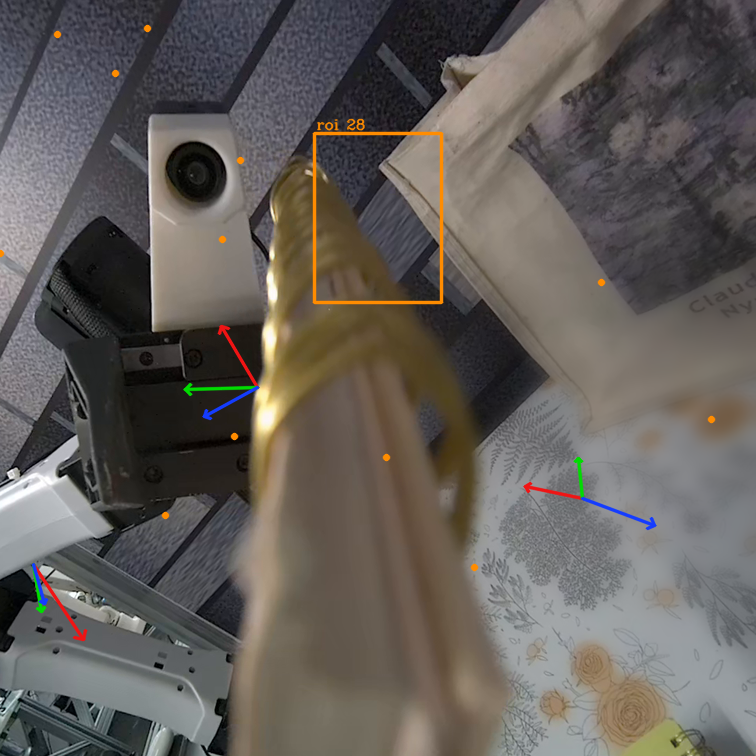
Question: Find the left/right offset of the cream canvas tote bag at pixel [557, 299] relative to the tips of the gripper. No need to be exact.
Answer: 207 mm to the right to line up with the cream canvas tote bag at pixel [557, 299].

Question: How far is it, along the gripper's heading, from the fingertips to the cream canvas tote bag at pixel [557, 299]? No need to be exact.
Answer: 390 mm more.

